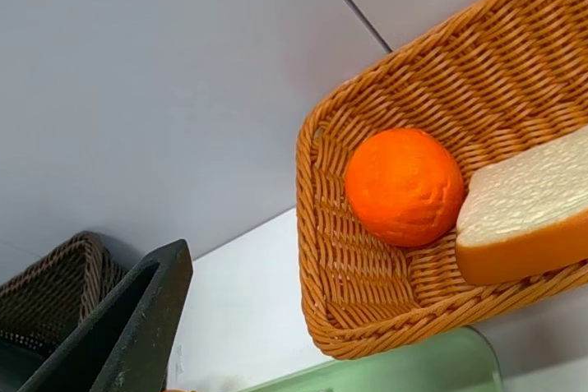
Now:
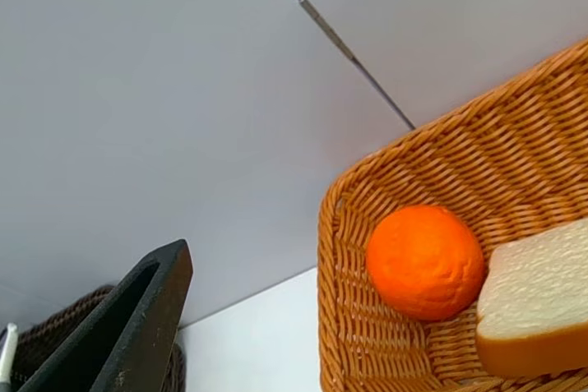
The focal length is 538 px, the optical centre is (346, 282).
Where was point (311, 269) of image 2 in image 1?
[290, 206]
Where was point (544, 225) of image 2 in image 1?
[524, 147]
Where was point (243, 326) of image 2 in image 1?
[224, 270]
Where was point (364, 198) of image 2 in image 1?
[342, 127]
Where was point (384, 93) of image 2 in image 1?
[359, 11]
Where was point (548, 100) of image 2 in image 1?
[527, 15]
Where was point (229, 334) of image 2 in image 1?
[213, 278]
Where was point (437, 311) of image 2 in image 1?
[418, 234]
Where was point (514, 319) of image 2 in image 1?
[493, 227]
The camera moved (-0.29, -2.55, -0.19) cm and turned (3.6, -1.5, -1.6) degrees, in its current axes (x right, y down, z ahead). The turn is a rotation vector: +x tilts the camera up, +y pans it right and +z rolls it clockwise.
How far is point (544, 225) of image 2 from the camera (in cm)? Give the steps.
Match in image 1: (524, 147)
Lens distortion: small
Corrected for the turn = (524, 147) rotated by (-3.6, 1.5, 1.6) degrees = (540, 187)
Disparity in y = 187 - 225 = -38 px
Pixels from centre = 187 - 282 = -95 px
Depth = (focal length × move down - pixels from centre × move ahead) / disparity = (538 × (-2.55) - (-95) × (-0.19)) / (-38) = (-1371.9 - 18.05) / (-38) = -1389.95 / (-38) = 36.6 cm
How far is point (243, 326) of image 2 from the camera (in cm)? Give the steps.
Match in image 1: (224, 270)
Lens distortion: small
Corrected for the turn = (224, 270) rotated by (-3.6, 1.5, 1.6) degrees = (239, 301)
Disparity in y = 301 - 326 = -25 px
Pixels from centre = 301 - 282 = 19 px
Depth = (focal length × move down - pixels from centre × move ahead) / disparity = (538 × (-2.55) - 19 × (-0.19)) / (-25) = (-1371.9 - (-3.61)) / (-25) = -1368.29 / (-25) = 54.7 cm
